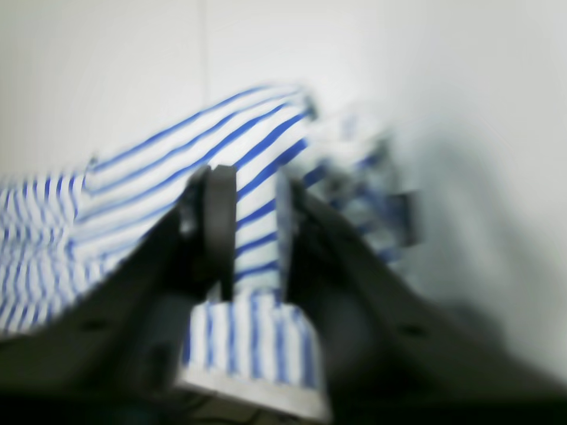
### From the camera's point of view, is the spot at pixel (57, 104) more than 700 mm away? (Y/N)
N

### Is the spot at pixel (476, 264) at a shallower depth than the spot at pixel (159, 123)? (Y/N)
Y

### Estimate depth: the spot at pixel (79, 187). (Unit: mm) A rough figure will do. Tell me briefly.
290 mm, roughly.

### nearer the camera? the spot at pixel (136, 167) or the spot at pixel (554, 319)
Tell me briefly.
The spot at pixel (554, 319), by the look of it.

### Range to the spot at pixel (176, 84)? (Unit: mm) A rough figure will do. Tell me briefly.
256 mm.

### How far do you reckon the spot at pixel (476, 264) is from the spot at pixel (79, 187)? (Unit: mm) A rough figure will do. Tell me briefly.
approx 322 mm

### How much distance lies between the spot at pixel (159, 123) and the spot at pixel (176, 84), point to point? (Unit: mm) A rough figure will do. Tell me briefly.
It's about 34 mm.

